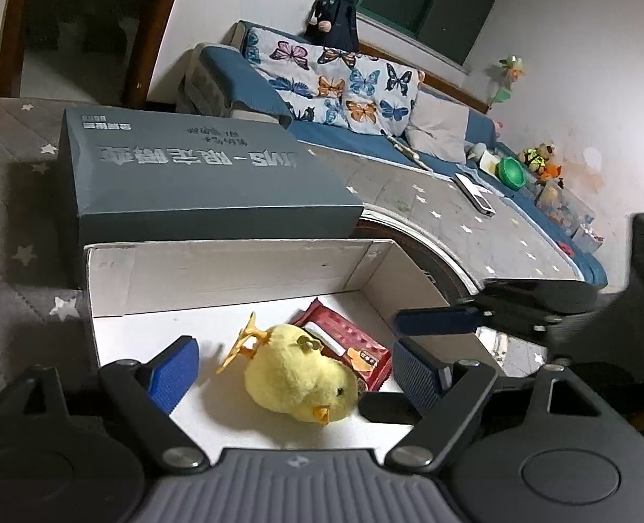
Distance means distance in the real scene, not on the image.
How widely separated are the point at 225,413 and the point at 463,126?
112.01 inches

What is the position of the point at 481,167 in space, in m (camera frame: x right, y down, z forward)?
(1.203, -0.691, 2.723)

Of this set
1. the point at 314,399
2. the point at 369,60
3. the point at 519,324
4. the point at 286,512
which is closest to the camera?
the point at 286,512

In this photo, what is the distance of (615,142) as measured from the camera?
228.2 cm

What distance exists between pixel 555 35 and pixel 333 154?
3.274 metres

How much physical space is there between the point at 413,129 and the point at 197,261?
239.9cm

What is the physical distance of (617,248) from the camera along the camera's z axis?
2311 mm

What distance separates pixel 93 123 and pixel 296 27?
6.565 feet

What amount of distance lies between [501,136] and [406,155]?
161.4 centimetres

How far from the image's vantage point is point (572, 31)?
241.5 cm

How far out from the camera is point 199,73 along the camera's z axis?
1.570 metres

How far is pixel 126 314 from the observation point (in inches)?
10.15

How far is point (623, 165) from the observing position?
224.3 centimetres

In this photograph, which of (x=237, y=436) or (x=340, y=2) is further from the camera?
(x=340, y=2)

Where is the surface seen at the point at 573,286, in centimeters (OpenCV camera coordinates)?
(16.5, 1.8, 21.9)

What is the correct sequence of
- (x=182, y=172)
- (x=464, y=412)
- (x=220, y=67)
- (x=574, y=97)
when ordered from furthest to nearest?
(x=574, y=97), (x=220, y=67), (x=182, y=172), (x=464, y=412)

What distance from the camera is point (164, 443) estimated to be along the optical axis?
0.200 ft

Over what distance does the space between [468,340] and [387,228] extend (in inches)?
10.69

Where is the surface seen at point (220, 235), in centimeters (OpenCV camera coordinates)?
(-8.1, -2.1, 30.4)

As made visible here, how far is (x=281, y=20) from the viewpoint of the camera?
6.092 feet

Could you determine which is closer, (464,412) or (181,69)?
(464,412)

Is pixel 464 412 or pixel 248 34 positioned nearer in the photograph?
pixel 464 412

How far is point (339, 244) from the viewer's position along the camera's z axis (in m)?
0.333
